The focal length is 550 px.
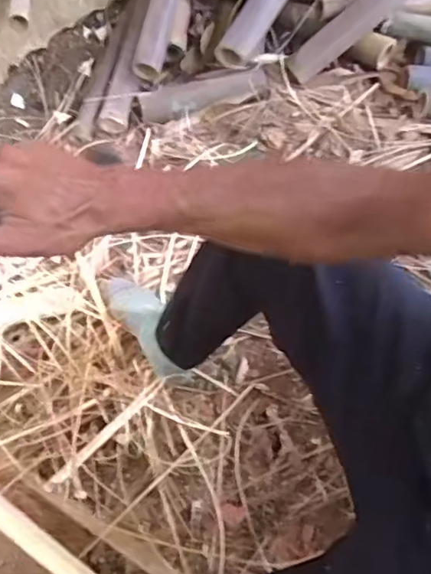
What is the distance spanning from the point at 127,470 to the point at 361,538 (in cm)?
50.5

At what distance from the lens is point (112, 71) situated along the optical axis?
4.480 feet

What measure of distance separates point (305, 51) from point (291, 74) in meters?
0.07

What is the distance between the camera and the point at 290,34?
1.45 meters

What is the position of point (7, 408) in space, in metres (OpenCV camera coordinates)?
(-0.375, 0.216, 0.968)

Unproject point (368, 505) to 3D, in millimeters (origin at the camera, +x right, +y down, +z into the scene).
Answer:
(142, 204, 544)

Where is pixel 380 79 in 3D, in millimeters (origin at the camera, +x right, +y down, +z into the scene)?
(415, -529, 1391)

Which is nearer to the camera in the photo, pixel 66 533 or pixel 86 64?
pixel 66 533

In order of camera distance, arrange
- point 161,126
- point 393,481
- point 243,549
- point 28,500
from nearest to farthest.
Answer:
point 393,481
point 28,500
point 243,549
point 161,126

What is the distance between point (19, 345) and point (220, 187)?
2.459 ft

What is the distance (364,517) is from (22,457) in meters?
0.60

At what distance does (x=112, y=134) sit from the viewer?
1305mm

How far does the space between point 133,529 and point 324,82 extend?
1.11 meters

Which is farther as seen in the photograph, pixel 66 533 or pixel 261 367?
pixel 261 367

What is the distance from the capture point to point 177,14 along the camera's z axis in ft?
4.49

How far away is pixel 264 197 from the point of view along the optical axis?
0.42m

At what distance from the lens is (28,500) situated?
756 millimetres

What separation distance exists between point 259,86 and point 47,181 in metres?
1.06

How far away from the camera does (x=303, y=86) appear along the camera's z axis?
54.54 inches

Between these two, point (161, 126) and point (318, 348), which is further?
point (161, 126)

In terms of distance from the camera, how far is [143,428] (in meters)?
0.96

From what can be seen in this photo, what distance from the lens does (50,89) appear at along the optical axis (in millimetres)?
1328

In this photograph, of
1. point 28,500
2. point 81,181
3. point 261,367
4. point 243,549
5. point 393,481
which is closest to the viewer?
point 81,181
